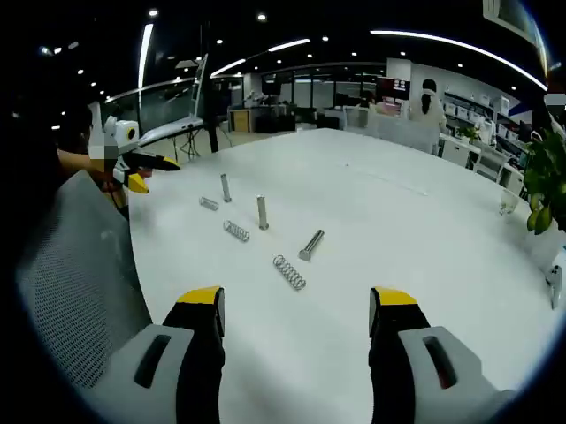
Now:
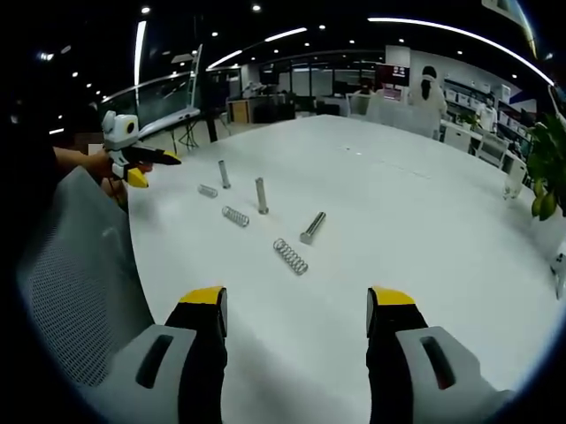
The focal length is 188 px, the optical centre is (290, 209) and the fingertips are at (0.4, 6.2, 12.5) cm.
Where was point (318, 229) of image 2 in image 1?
[316, 246]
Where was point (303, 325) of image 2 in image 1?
[301, 339]
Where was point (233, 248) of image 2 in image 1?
[233, 262]
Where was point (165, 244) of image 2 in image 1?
[166, 254]
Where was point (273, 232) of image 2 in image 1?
[273, 248]
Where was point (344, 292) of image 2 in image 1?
[342, 307]
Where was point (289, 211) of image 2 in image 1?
[289, 227]
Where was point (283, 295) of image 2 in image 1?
[282, 310]
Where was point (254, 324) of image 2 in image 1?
[253, 339]
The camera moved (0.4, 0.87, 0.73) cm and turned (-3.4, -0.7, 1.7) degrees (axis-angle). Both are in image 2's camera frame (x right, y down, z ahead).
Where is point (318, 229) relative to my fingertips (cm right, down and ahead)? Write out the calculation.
In image 1: (316, 246)
Lens distortion: small
With the camera's turn undone = (316, 246) rotated by (3.4, 0.7, -1.7) degrees = (319, 234)
Disparity in y = 234 - 229 = 5 px, too small to triangulate
Depth ~ 26.1 cm
Right of the camera ~ 4.0 cm
Down from the camera ~ 2.9 cm
Offset = (right, down, depth) - fingertips = (4.0, 2.9, 26.1) - (0.4, 6.2, 12.5) = (3.6, -3.3, 13.6) cm
Is that point where the fingertips would close? no
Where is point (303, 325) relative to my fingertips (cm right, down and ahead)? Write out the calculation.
In image 1: (301, 339)
Lens distortion: too large to triangulate
Depth ~ 15.2 cm
Right of the camera ~ 1.3 cm
Down from the camera ~ 11.0 cm
Offset = (right, down, depth) - fingertips = (1.3, 11.0, 15.2) - (0.4, 6.2, 12.5) = (0.9, 4.8, 2.7) cm
Is that point where the fingertips would close? no
